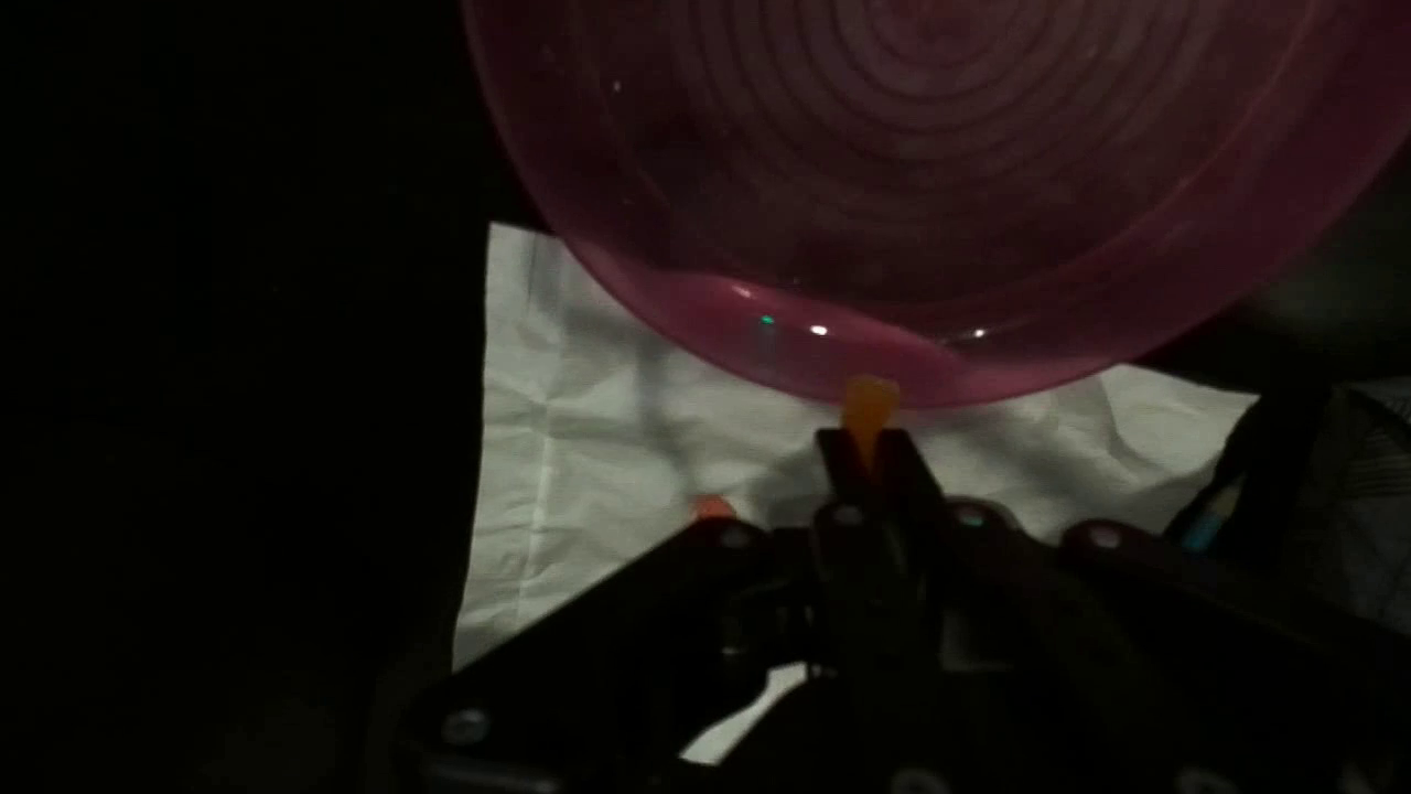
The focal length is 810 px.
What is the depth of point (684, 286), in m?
0.194
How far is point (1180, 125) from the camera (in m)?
0.178
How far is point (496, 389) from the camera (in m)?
0.226
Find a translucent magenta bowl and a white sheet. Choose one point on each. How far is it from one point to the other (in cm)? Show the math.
Translucent magenta bowl: pixel (933, 194), depth ≈ 18.9 cm
White sheet: pixel (629, 431), depth ≈ 23.1 cm
Difference across the image ≈ 9.4 cm
Depth difference = 23.1 - 18.9 = 4.2 cm
Straight-line distance = sqrt(difference across the image^2 + depth difference^2) = sqrt(9.4^2 + 4.2^2) = 10.3 cm
